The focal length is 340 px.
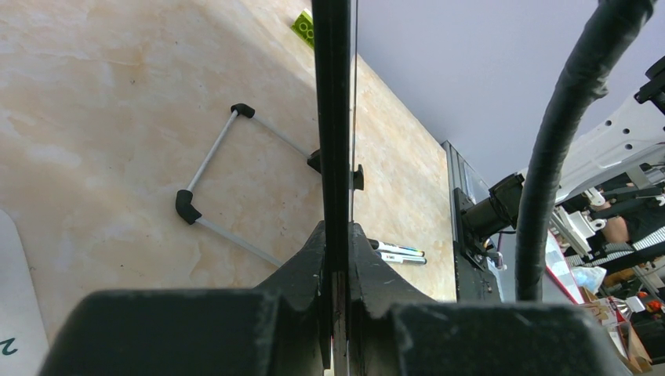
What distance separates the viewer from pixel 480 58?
0.762 metres

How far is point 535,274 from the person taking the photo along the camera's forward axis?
0.316ft

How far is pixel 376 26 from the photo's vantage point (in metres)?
0.766

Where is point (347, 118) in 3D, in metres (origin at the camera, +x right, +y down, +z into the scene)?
(0.002, -0.014, 0.067)

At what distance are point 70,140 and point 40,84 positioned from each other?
0.145ft

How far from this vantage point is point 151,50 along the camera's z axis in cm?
30.5

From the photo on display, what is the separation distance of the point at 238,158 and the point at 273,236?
80mm

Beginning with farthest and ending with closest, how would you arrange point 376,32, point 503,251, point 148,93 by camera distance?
point 376,32 > point 503,251 > point 148,93

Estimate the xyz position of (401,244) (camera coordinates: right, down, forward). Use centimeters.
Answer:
(8.2, 7.4, 43.9)

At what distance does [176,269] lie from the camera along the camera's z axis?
21.7 cm

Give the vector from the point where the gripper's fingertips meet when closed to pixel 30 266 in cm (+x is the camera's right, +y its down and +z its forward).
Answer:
(-15.3, 2.0, 1.7)

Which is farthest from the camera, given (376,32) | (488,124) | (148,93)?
(488,124)

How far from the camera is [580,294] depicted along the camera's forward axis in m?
1.039

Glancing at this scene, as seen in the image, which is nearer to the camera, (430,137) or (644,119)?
(644,119)

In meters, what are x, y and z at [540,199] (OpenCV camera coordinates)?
(0.054, 0.003, 0.090)

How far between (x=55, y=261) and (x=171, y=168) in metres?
0.098

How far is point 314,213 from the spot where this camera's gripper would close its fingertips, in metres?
0.199

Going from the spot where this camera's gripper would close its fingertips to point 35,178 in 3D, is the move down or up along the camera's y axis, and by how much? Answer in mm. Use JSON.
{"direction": "up", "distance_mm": 24}

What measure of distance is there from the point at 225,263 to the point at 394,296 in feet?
0.639

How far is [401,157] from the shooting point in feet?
1.976

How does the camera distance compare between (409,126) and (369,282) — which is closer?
(369,282)

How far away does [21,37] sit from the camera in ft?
0.745

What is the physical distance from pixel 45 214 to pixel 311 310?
190 millimetres

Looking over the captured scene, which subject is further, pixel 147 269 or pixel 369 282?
pixel 147 269

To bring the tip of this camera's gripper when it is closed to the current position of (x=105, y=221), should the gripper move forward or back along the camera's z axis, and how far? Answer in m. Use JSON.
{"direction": "forward", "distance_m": 0.053}

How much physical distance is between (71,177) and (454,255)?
0.493 m

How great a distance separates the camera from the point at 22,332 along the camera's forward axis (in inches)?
5.99
